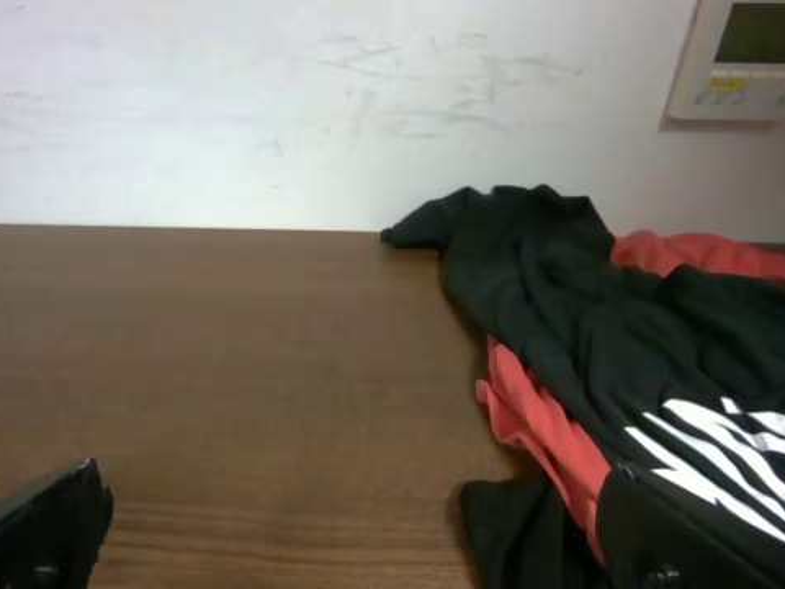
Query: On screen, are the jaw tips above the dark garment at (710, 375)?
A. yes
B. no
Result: B.
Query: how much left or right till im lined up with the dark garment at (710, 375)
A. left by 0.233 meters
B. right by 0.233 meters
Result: B.
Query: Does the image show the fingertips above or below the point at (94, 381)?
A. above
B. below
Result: B.
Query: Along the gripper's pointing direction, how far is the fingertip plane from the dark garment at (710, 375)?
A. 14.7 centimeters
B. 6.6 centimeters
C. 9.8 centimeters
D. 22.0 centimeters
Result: D.
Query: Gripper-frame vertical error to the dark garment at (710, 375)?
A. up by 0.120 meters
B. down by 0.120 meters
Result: B.
